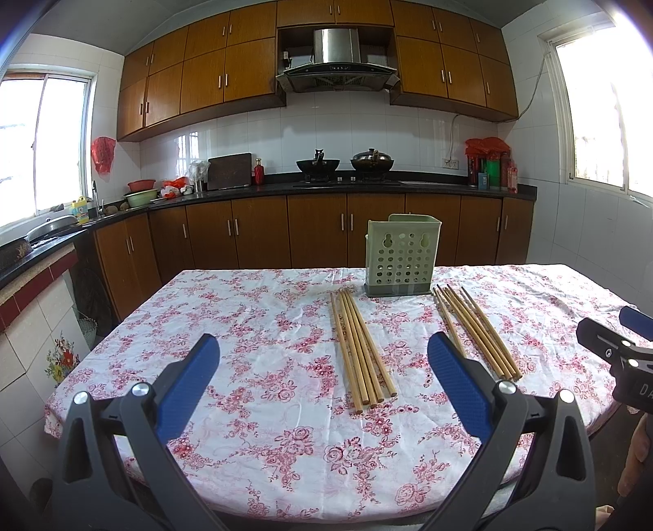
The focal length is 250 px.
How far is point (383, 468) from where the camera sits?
15.9 cm

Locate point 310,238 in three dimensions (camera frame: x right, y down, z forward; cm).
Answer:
(-9.4, -18.3, 161.2)

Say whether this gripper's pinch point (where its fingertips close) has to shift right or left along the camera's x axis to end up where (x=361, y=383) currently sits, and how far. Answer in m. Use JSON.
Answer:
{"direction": "right", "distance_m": 0.041}

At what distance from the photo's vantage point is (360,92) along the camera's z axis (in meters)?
1.738

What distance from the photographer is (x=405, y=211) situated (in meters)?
1.535

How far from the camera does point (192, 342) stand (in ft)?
1.074

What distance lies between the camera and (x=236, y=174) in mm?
1940

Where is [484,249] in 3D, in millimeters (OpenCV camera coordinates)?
(1191, -130, 1598)

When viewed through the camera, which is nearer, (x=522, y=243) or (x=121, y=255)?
(x=121, y=255)

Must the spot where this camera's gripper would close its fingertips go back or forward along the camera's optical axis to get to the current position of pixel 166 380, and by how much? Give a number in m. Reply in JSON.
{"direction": "back", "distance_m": 0.060}

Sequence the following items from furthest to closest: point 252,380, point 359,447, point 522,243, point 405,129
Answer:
point 405,129
point 522,243
point 252,380
point 359,447

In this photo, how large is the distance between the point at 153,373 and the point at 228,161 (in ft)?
6.742

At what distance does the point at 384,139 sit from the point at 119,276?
227.9 cm

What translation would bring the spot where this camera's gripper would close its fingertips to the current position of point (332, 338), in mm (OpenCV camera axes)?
(10, 66, 216)

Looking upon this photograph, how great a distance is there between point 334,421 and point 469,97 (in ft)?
7.152

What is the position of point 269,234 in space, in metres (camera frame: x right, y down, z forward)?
(-0.362, -0.210, 1.607)

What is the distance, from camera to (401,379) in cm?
26.3

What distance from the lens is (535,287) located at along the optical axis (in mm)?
434

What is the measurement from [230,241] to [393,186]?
1.134 meters

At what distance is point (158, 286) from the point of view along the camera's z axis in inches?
68.02

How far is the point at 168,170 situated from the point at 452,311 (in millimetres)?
2591

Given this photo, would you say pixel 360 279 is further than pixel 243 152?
No

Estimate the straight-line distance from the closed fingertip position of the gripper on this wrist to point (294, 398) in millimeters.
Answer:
158

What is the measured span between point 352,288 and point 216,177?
6.381ft

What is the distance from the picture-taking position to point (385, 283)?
45.0 centimetres

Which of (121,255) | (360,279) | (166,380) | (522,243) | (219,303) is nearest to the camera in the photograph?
(166,380)
